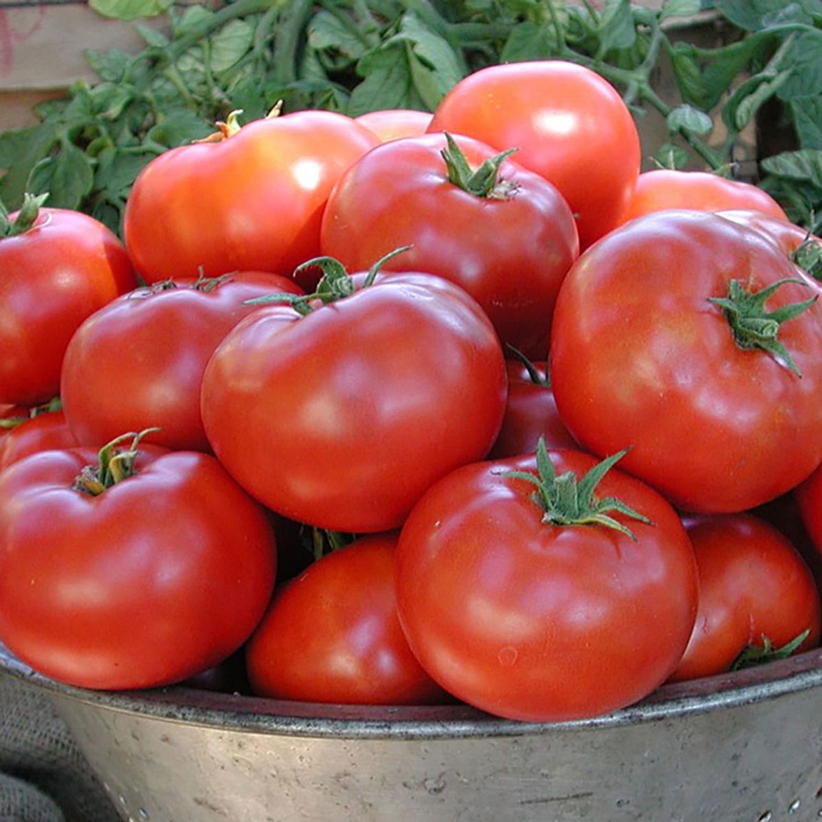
- Is the leaf seen at 432,61 nearer the camera than the tomato stem seen at 575,494, or is it the reverse?
= tomato stem
- In three-dimensional space, how far apart are the spot at 67,552 and the tomato seen at 357,402 (m)? Leave out the unit.
= 0.086
- How far is it from the green calyx seen at 327,284 over to the leaf seen at 432,61 (m)? Leave out the unit.
= 0.387
- The tomato stem seen at 575,494 is how far from the spot at 745,354 (m)? Leave out the unit.
= 0.059
- Say how far the spot at 209,182 is from the spot at 450,411. (Unit: m) Leave out the unit.
= 0.157
- From this vantage point, how far off is the tomato seen at 357,402 (m)? Leave out the unit.
= 0.445
- Of the green calyx seen at 327,284 and the spot at 209,182, which has the smaller depth?
= green calyx seen at 327,284
- For this image, determine the depth of the spot at 67,552. (Unit: m) Leave out the unit.
= 0.446
